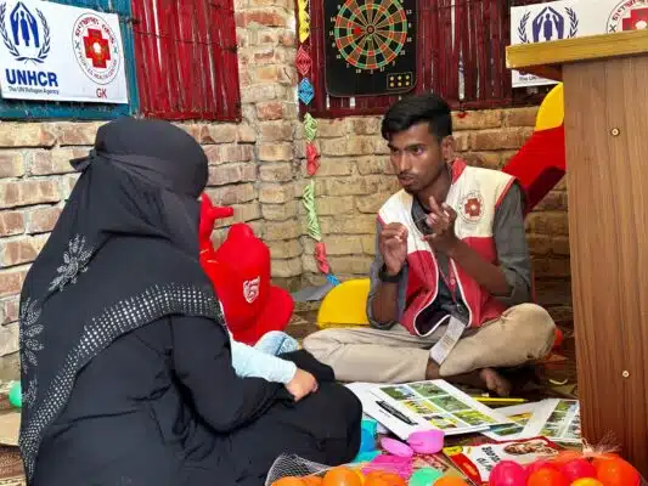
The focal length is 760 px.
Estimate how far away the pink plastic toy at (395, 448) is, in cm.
193.8
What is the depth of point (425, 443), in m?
1.917
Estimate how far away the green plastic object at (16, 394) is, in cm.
238.1
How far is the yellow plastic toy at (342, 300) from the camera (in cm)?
306.6
